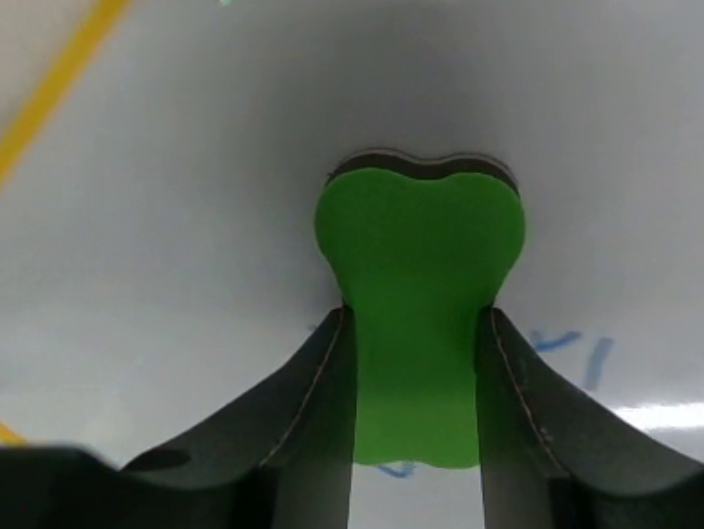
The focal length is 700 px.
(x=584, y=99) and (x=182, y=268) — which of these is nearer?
(x=584, y=99)

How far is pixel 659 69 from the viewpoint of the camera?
13.7 centimetres

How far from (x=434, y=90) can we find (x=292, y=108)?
0.032m

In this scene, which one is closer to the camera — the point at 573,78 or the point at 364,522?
the point at 573,78

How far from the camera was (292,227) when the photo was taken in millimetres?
166

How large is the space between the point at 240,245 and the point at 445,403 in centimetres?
6.1

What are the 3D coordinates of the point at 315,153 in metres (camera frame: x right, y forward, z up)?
(-0.008, 0.159, 0.025)

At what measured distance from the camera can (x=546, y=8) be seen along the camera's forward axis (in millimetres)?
137

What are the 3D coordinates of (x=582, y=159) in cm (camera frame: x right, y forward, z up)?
(5.0, 14.8, 2.3)

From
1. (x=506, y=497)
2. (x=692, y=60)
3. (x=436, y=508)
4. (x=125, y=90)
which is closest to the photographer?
(x=506, y=497)

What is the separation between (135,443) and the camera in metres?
0.207

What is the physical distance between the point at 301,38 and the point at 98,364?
0.345ft

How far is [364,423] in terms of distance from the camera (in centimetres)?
15.8

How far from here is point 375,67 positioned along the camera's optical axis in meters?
0.149

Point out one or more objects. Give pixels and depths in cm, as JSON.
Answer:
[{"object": "green eraser", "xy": [418, 265], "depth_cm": 14.4}]

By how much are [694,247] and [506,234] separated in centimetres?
4.7

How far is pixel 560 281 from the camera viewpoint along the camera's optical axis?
161mm

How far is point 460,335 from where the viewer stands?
5.92 inches
